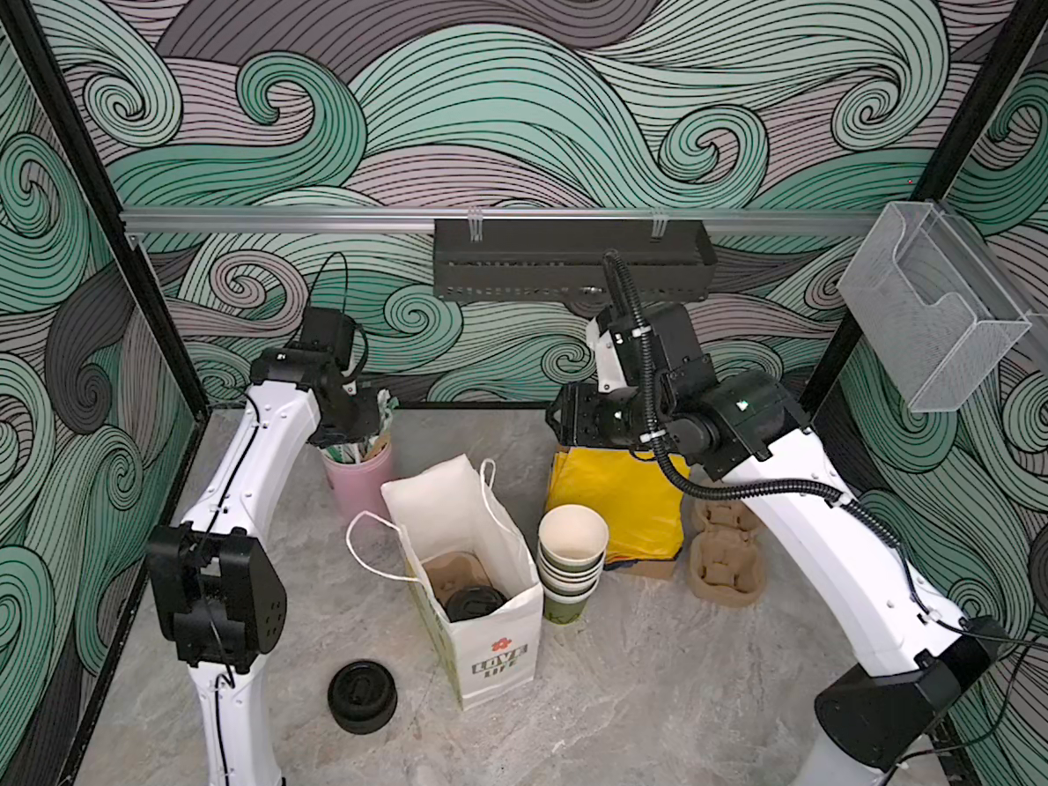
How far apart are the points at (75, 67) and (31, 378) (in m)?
0.405
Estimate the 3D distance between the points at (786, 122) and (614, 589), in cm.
70.5
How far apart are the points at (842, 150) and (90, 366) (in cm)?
112.1
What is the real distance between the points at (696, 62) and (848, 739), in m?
0.798
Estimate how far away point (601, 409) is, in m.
0.636
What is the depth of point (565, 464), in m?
1.084
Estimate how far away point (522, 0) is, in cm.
76.7
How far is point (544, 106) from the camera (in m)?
0.857
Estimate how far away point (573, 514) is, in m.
0.842
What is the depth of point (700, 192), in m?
0.954
